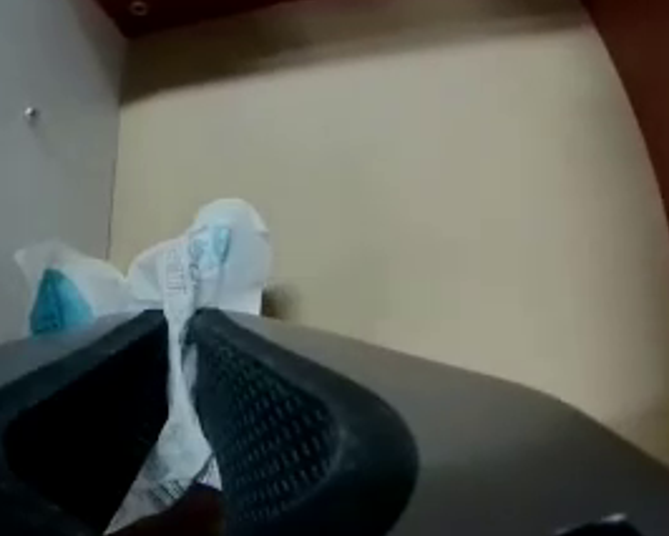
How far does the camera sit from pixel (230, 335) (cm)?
About 10.3 centimeters
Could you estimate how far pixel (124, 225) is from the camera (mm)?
About 176 millimeters
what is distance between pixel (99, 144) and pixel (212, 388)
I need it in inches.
About 5.3 inches
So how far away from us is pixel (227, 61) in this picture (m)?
About 0.177 meters
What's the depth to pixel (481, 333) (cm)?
About 17.2 centimeters
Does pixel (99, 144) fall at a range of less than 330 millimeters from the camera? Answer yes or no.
Yes
